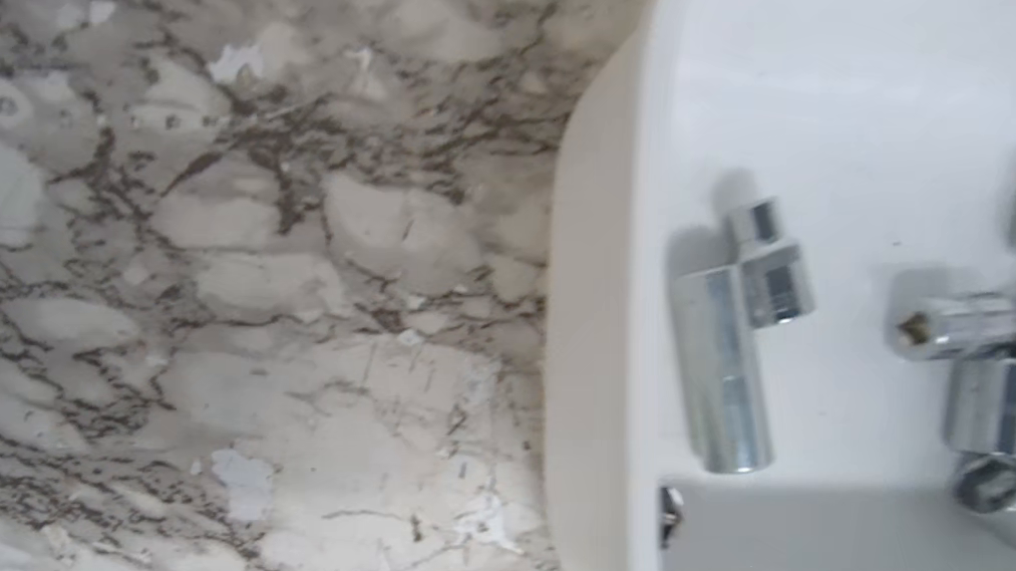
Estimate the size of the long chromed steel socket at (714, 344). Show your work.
True size ~ 4.9 cm
Edge pixels: (703, 272), (736, 473)
Size in pixels = sqrt((736 - 703)**2 + (473 - 272)**2) = 204 px
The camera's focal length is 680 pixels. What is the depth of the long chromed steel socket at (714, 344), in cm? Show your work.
Depth = focal length * true size / size in pixels = 680 * 4.9 / 204 = 16.3 cm
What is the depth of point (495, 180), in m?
0.168
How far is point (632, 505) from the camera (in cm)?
10.6
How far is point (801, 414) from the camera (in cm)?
18.7
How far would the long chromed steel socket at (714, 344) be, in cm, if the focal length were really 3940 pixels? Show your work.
Depth = focal length * true size / size in pixels = 3940 * 4.9 / 204 = 94.6 cm
